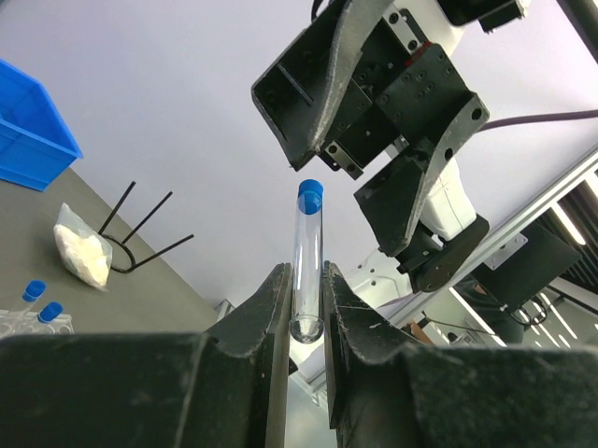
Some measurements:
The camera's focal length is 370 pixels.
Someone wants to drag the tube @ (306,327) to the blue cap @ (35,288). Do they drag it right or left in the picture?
left
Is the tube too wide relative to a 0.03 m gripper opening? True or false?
False
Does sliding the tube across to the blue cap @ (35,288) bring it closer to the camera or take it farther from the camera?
farther
